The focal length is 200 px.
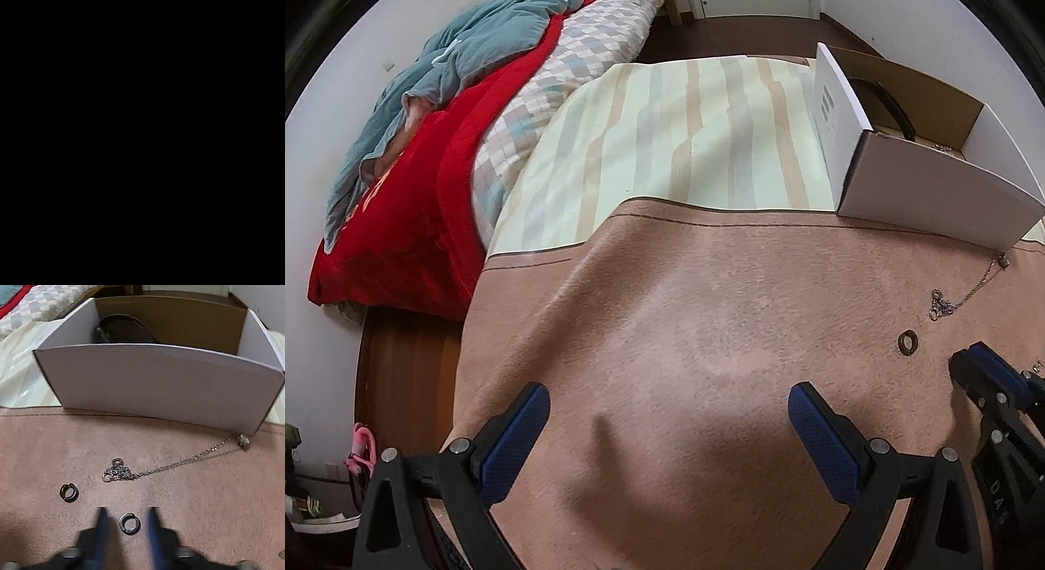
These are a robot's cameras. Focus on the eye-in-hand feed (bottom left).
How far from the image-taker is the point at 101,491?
0.441 feet

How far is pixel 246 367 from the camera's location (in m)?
0.11

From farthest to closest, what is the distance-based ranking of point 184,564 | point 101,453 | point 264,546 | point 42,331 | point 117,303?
point 42,331
point 117,303
point 101,453
point 264,546
point 184,564

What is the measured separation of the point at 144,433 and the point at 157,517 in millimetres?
72

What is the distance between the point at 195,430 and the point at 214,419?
18 mm

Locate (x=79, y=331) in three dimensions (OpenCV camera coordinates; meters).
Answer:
(-0.061, -0.101, 0.184)

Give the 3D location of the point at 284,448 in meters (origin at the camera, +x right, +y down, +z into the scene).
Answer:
(0.128, 0.013, 0.148)

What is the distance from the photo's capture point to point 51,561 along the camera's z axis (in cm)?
6.2

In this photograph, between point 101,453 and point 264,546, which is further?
point 101,453

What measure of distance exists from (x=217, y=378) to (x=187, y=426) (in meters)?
0.05

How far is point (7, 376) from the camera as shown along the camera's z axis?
207 millimetres

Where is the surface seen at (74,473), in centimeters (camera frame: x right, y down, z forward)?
(-5.2, 3.4, 14.4)

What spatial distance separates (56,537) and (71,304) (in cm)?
70.1

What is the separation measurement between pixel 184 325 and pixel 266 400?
0.13m

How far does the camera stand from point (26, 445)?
0.532ft

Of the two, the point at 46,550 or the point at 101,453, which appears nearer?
the point at 46,550

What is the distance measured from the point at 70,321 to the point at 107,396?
0.09 metres

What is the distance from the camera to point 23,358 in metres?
0.26

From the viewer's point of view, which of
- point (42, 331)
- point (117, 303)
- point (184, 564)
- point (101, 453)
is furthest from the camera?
point (42, 331)

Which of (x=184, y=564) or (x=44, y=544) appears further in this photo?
(x=44, y=544)

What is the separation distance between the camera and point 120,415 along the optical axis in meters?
0.17

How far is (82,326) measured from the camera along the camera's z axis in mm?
187

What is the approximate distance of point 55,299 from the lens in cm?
50.3
